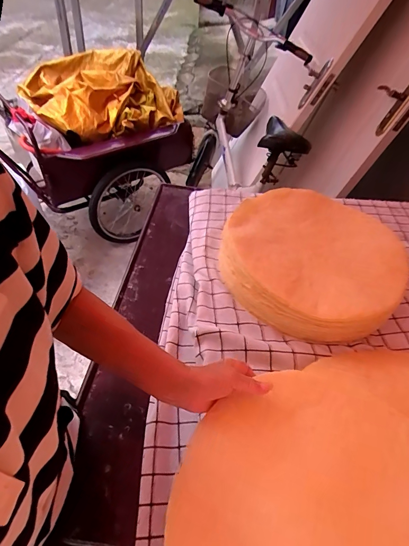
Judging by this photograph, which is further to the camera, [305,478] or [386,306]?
[386,306]

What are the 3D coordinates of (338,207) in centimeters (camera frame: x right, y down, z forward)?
(30.9, -15.1, 74.1)

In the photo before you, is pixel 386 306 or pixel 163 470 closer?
pixel 163 470

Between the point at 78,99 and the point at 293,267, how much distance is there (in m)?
1.247

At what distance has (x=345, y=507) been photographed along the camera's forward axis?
0.370 m

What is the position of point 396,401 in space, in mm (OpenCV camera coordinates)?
(273, 182, 456)

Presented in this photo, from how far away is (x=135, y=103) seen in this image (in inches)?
59.96

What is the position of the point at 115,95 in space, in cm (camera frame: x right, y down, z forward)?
(-39.9, -79.7, 144.4)

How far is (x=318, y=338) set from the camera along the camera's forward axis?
57.6 cm

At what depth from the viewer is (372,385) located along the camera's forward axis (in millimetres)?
474

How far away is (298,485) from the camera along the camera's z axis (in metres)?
0.381

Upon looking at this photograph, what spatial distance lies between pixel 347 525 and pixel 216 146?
1.900m

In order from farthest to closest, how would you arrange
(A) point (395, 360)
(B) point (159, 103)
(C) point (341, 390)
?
(B) point (159, 103) → (A) point (395, 360) → (C) point (341, 390)

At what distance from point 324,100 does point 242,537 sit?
4.985 ft

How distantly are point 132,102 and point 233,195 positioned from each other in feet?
3.188

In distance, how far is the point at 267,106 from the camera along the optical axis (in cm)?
173.3

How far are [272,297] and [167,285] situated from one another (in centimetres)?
24.9

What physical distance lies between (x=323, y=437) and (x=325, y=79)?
4.133 feet

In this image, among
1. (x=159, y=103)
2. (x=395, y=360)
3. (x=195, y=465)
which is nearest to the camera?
(x=195, y=465)

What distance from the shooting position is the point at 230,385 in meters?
0.407

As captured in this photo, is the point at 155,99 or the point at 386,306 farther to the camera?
the point at 155,99

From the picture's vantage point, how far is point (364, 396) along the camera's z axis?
1.482ft

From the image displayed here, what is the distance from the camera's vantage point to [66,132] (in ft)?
4.417
